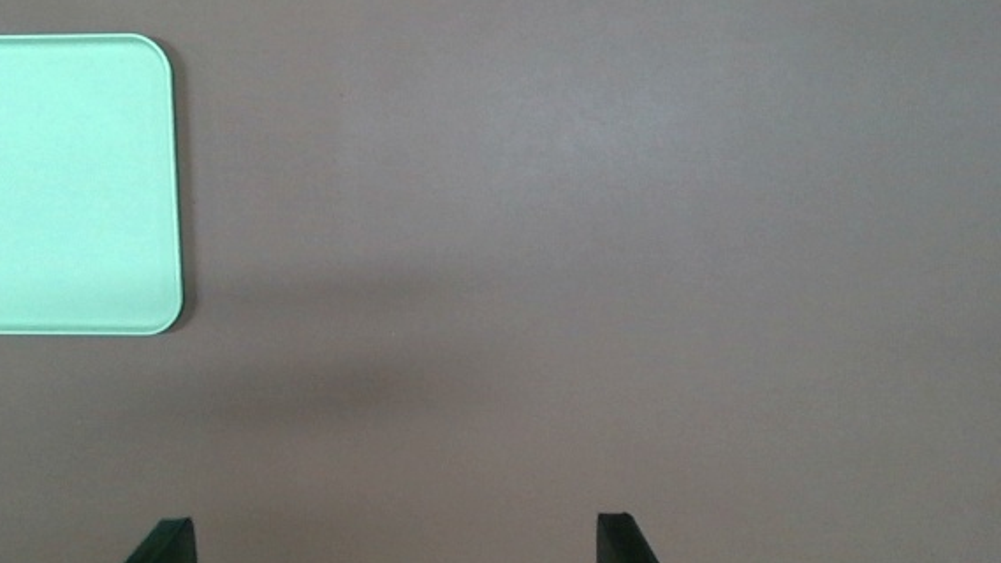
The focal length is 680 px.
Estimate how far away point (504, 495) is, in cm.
63.1
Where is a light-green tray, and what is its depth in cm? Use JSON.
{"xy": [25, 150], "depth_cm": 60.8}
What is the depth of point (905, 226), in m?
0.59
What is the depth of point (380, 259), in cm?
61.0
